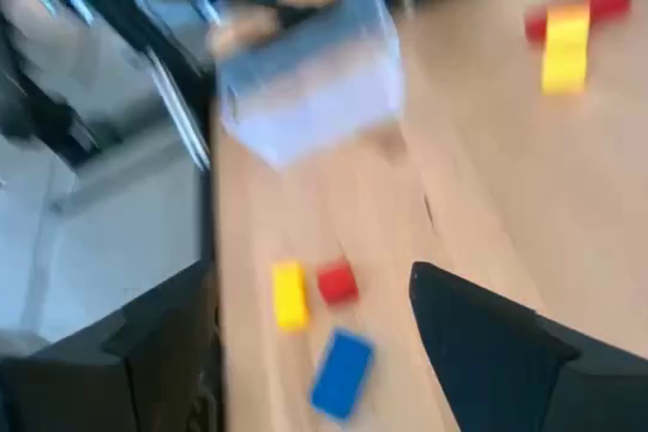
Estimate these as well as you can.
[INFO] the yellow block seen at (292, 312) depth from viewpoint (centimeters): 34.7
[INFO] the blue brick seen at (342, 373) depth from viewpoint (centimeters): 30.3
[INFO] sideways move to the blue brick seen at (342, 373) (centimeters; count left as positive): -4.2
[INFO] the blue brick seen at (342, 373) vertical misalignment, end effector frame (centimeters; count down as positive): +16.9
